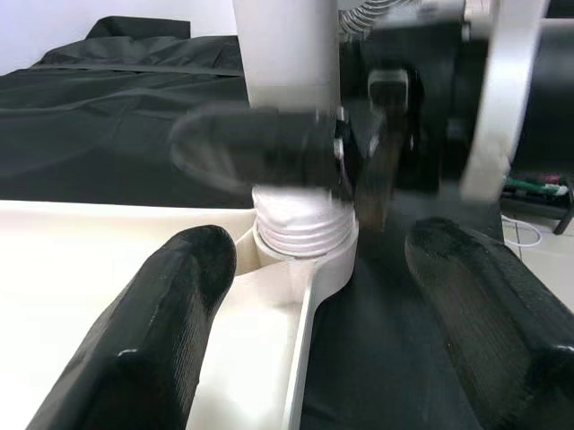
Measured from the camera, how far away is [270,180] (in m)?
0.11

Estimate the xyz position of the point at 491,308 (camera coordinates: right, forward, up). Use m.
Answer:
(0.036, 0.065, -0.017)

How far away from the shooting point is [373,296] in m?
0.21

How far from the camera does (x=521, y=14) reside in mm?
87

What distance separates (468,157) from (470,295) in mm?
52

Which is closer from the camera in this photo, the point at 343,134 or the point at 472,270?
the point at 472,270

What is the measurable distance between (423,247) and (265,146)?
0.169 ft

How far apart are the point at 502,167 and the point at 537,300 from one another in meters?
0.05

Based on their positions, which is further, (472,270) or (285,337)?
(285,337)

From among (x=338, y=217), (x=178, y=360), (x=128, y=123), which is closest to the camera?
(x=178, y=360)

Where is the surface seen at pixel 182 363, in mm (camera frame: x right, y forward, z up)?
(-19, 63, -26)

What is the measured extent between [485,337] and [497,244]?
0.074 ft

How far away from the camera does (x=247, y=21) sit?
0.13 m

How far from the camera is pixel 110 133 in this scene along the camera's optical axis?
0.40 meters

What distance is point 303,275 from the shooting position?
190 mm

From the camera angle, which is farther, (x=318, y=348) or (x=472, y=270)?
(x=318, y=348)

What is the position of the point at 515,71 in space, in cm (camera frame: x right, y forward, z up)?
(5.5, 9.0, 3.5)

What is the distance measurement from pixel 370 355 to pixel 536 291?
13.8 centimetres

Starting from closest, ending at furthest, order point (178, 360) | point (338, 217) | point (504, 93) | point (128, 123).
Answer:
point (178, 360) < point (504, 93) < point (338, 217) < point (128, 123)

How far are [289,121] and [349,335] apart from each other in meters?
0.13

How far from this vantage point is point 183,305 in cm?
6.6

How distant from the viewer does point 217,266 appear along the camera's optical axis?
0.09 meters

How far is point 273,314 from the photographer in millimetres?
199
